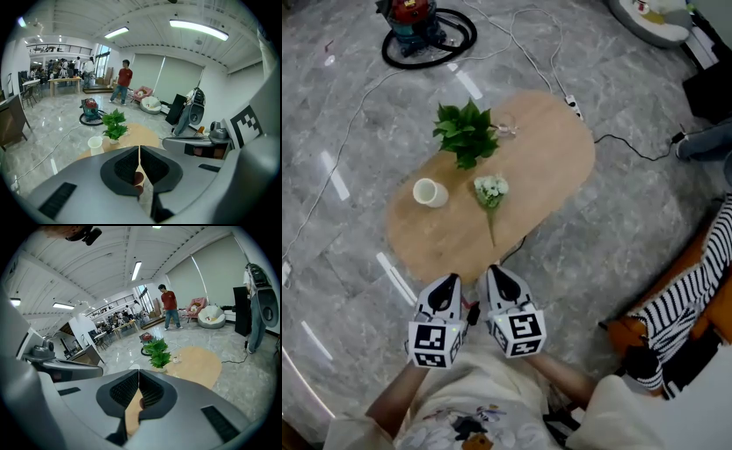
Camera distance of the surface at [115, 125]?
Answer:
Approx. 1.7 feet
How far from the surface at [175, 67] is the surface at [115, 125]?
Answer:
Approx. 10.7 feet
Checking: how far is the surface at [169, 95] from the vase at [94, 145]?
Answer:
Approx. 10.2 feet
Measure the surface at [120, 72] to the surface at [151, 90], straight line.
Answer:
Approx. 5.3 feet
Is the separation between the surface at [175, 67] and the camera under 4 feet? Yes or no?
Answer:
No
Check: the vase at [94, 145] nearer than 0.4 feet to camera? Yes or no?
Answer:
No
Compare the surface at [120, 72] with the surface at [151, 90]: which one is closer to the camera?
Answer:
The surface at [120, 72]
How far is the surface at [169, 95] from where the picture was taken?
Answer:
Approx. 9.2 feet
